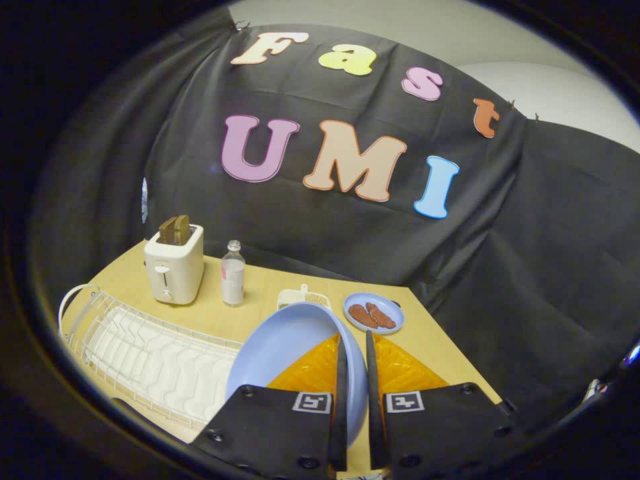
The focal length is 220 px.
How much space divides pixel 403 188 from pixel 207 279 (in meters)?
0.798

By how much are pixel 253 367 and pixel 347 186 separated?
73.4 cm

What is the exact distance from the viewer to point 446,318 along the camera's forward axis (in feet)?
3.082

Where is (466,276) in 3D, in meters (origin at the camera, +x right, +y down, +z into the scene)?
(0.735, 0.210, 0.914)

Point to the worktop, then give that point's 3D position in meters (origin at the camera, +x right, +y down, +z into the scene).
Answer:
(435, 347), at (0.316, 0.355, 0.490)

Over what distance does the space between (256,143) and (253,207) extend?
28.4 centimetres

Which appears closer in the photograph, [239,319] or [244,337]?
[244,337]

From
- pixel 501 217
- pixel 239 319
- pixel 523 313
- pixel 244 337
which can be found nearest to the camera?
pixel 244 337

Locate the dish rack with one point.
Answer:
(148, 360)

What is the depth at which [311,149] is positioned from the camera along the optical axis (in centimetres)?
75.1

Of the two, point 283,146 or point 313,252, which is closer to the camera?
point 283,146

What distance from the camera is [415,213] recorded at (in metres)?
0.822

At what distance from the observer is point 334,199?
0.812m

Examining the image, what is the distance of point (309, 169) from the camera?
777mm

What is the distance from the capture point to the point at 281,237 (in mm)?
866

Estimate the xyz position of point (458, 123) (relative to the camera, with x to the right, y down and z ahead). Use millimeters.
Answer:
(573, -611, 688)

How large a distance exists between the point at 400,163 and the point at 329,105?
389 millimetres

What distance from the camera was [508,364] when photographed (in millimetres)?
519

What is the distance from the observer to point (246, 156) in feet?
2.481
